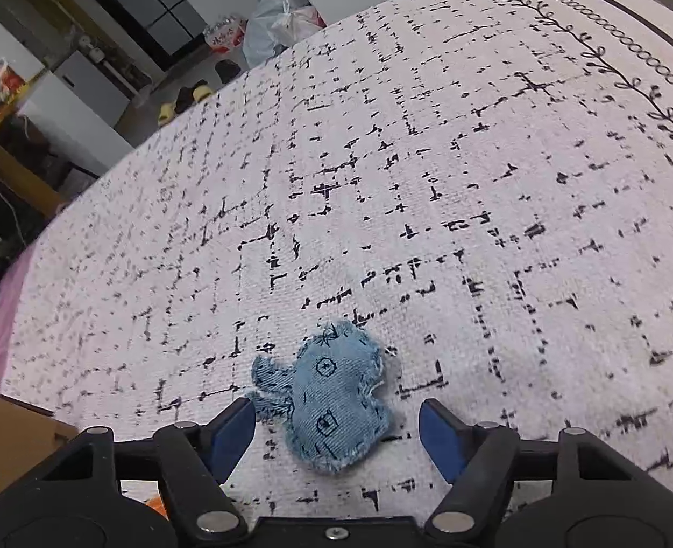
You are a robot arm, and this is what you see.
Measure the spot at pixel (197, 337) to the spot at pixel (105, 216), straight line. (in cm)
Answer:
33.4
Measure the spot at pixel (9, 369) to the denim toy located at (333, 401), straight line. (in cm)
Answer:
52.0
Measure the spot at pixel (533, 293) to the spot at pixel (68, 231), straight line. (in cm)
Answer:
64.0
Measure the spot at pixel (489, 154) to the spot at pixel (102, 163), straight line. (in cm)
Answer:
185.6
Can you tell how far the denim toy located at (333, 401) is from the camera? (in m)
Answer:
0.154
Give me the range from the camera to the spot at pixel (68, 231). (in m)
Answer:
0.534
